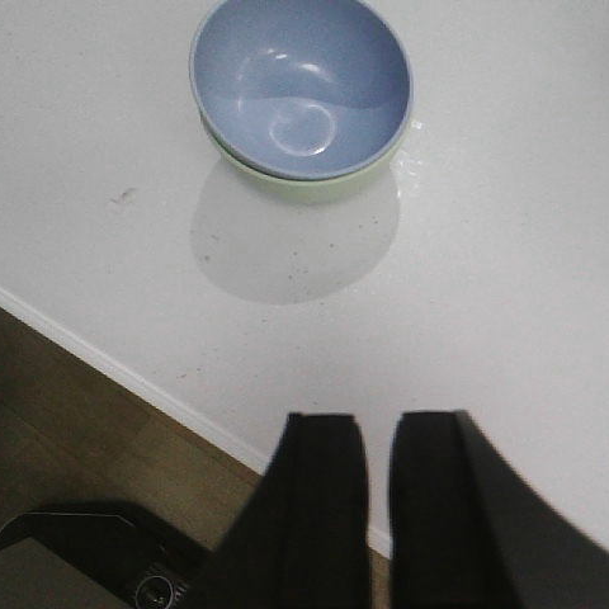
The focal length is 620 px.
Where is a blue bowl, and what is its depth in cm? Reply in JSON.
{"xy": [302, 81], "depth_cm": 43.3}
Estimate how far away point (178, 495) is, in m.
1.053
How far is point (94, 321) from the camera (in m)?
0.385
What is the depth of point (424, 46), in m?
0.492
